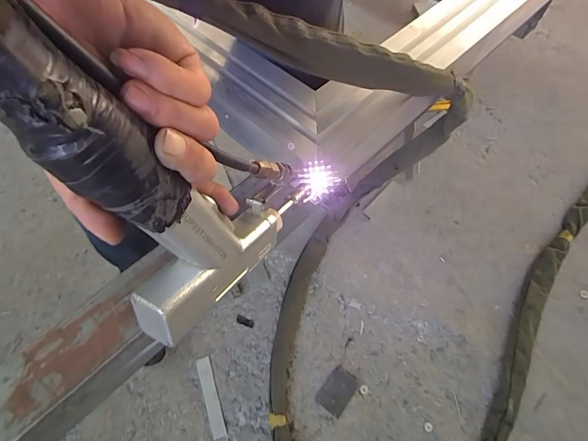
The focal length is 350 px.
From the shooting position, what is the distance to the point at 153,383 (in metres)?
0.760

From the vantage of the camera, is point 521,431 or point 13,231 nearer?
point 521,431

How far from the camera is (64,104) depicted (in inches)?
4.93

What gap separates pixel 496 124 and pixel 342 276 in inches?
28.52

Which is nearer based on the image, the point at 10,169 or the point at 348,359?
the point at 348,359

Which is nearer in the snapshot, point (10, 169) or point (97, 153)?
point (97, 153)

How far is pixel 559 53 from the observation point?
4.535ft

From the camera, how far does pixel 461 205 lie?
96.2cm

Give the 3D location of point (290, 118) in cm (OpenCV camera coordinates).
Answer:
(-0.4, -13.1, 44.2)

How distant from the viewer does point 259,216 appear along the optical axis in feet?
1.015

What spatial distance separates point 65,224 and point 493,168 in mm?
1254

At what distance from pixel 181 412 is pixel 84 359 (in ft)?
1.455

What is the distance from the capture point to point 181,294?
0.228 meters

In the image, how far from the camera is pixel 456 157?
3.411 feet

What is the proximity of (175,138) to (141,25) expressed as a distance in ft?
0.196

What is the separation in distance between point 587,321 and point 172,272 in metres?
0.989

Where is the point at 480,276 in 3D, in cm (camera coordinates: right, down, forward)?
(46.2, 13.8, 86.7)

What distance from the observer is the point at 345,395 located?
753 mm

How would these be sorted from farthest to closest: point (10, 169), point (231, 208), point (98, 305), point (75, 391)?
point (10, 169) → point (98, 305) → point (75, 391) → point (231, 208)

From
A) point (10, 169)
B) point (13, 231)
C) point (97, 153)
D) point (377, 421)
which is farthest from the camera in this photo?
point (10, 169)

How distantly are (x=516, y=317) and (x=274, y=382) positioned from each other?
22.56 inches

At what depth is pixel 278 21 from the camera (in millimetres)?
362

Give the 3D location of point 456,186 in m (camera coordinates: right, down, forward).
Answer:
(0.463, -0.098, 0.993)
